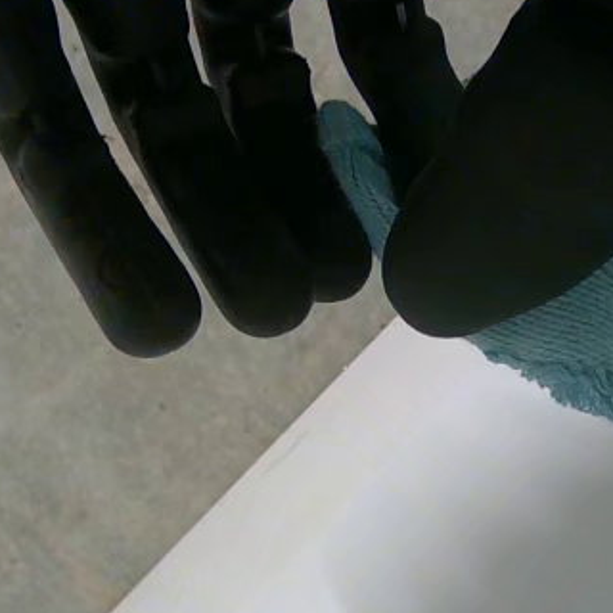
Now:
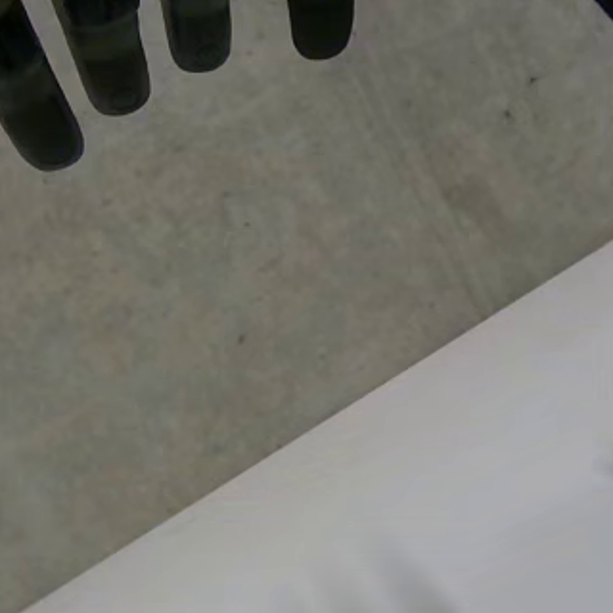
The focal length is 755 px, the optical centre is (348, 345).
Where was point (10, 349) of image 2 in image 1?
[3, 277]
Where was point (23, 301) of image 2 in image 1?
[2, 209]
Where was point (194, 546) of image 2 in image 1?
[310, 467]
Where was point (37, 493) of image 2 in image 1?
[90, 456]
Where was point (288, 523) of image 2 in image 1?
[438, 394]
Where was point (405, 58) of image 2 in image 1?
out of view
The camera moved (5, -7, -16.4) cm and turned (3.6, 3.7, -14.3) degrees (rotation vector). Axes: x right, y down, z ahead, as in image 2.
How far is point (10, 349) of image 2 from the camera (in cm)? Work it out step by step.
Same point in image 1: (3, 277)
Lens distortion: small
Corrected for the turn = (3, 277) rotated by (-3.6, -3.7, 14.3) degrees = (-32, 232)
Shift in y = 232 - 349 = -117 px
Pixels from centre = 232 - 345 = -113 px
Depth = (focal length × move down - pixels from centre × move ahead) / shift = (755 × (-7) - (-113) × (-16.4)) / (-117) = (-5285 - 1853.2) / (-117) = -7138.2 / (-117) = 61.0 cm
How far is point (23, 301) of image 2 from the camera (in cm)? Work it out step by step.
Same point in image 1: (2, 209)
Lens distortion: small
Corrected for the turn = (2, 209) rotated by (-3.6, -3.7, 14.3) degrees = (-14, 165)
Shift in y = 165 - 301 = -136 px
Pixels from centre = 165 - 345 = -180 px
Depth = (focal length × move down - pixels from centre × move ahead) / shift = (755 × (-7) - (-180) × (-16.4)) / (-136) = (-5285 - 2952) / (-136) = -8237 / (-136) = 60.6 cm
